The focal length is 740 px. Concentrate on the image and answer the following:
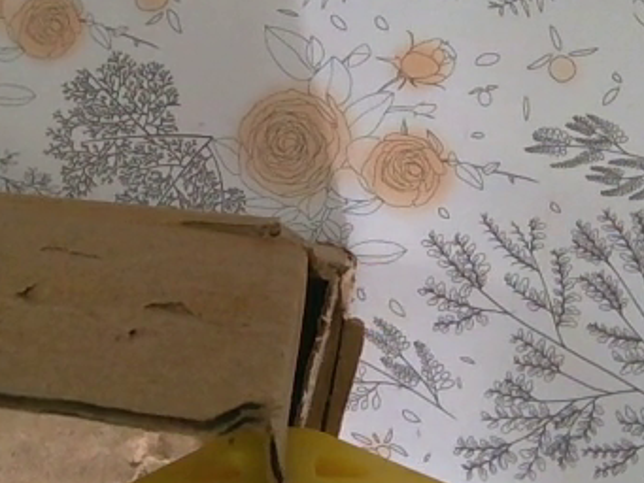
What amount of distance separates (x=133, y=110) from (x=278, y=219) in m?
0.069

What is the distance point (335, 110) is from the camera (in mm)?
265

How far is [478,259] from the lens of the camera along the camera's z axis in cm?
26.0

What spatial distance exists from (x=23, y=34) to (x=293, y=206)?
125 mm

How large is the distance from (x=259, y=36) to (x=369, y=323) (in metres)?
0.111

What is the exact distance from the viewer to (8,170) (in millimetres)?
271

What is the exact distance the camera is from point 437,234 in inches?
10.27

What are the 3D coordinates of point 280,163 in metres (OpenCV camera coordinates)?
(-0.015, -0.028, 0.265)

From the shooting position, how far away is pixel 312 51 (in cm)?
26.6

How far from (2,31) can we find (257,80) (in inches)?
4.06

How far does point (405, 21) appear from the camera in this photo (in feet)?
0.867

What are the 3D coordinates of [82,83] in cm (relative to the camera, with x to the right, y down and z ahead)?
(-9.1, -6.0, 27.0)

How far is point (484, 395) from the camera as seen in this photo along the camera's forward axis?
0.847ft

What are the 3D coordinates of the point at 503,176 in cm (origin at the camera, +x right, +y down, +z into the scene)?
(6.3, -2.3, 26.0)

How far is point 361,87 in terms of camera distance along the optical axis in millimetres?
264

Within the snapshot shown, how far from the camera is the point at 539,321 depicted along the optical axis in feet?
0.846

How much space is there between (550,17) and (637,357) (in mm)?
120

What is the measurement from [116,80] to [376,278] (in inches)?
4.77
